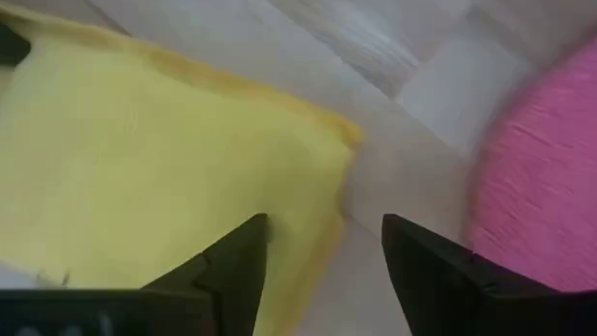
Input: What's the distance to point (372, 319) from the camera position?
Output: 13.0 cm
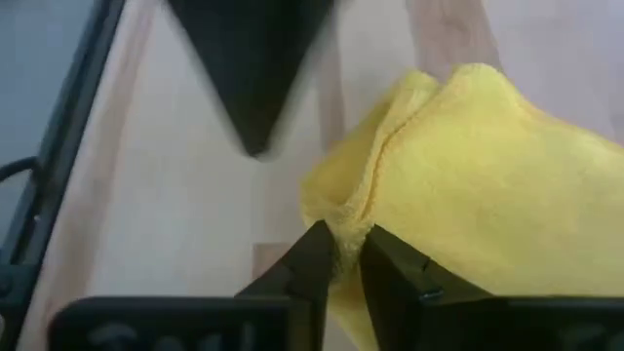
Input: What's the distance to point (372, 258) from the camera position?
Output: 8.5 cm
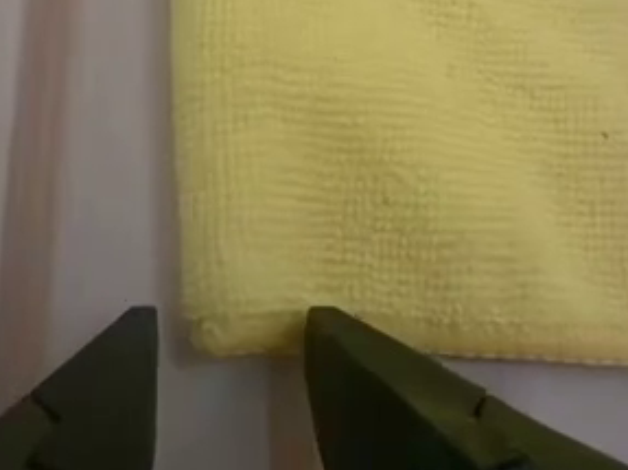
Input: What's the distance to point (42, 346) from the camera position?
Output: 10.8 cm
